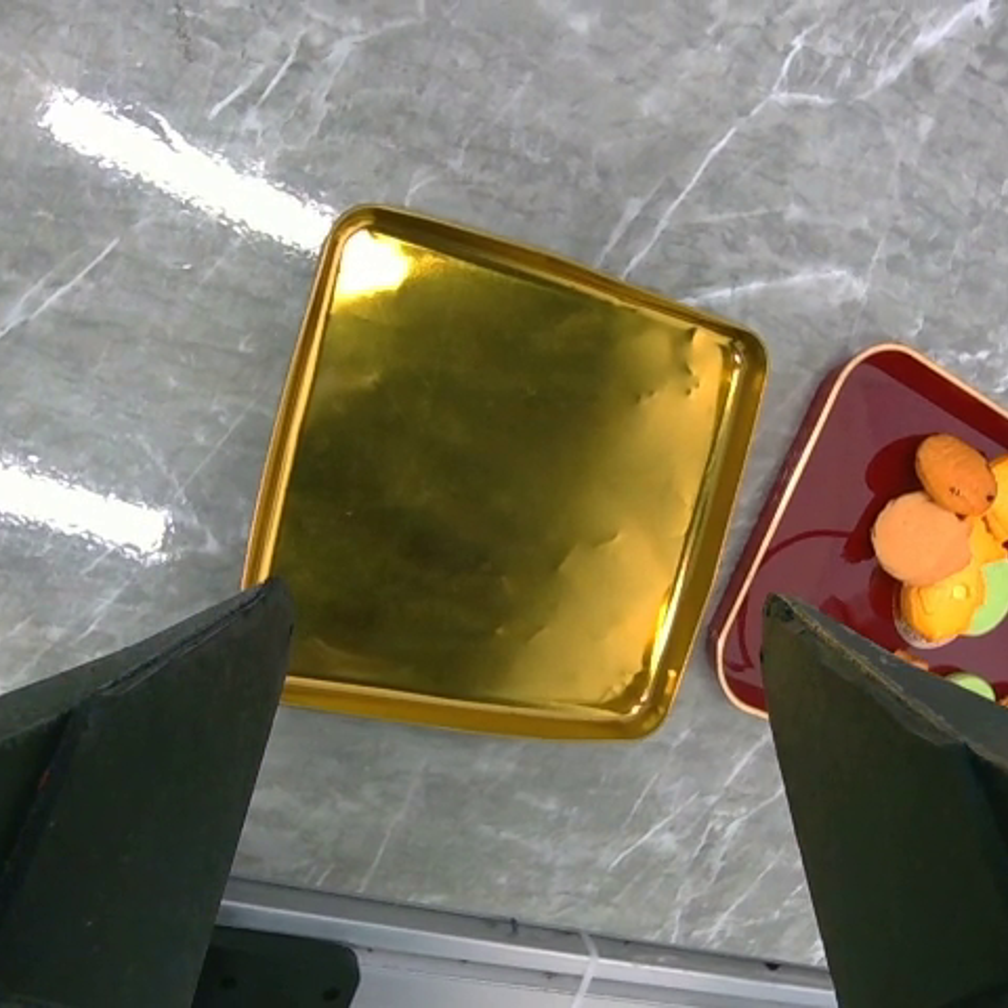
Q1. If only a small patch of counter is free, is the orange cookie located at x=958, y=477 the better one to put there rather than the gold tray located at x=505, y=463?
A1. Yes.

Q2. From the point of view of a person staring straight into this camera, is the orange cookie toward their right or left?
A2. Left.

